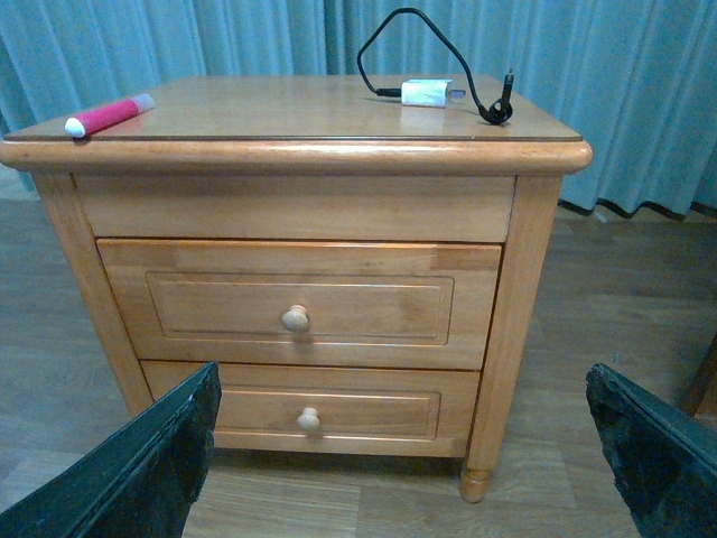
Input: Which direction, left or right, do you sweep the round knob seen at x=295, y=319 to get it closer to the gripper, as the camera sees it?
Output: right
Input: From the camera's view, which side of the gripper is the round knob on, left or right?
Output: left
